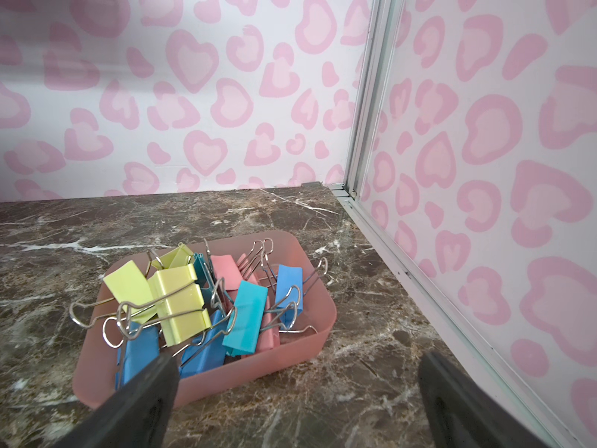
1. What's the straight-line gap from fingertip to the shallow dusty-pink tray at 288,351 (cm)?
9.9 centimeters
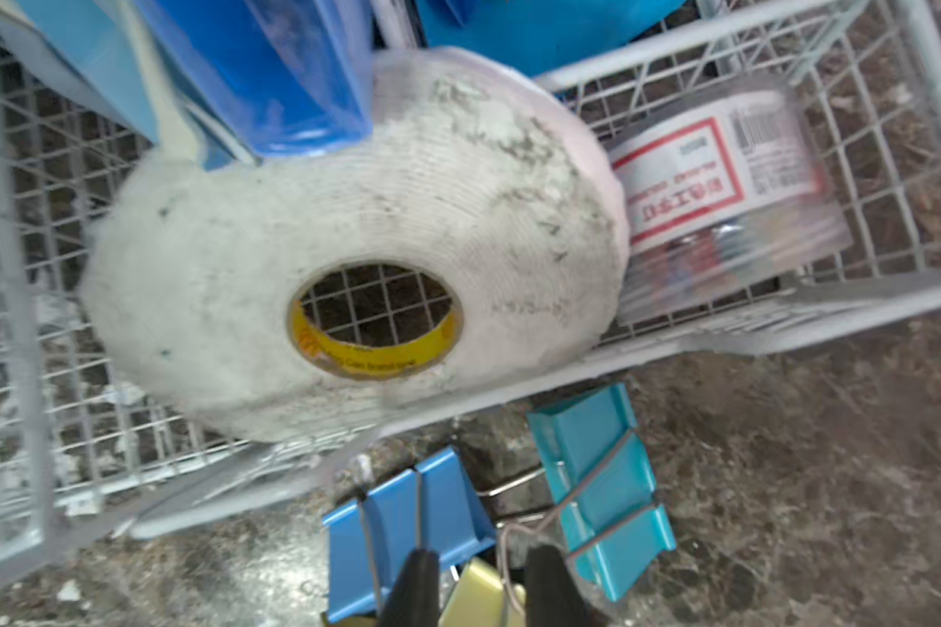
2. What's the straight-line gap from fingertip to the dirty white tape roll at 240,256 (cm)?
7.6 centimeters
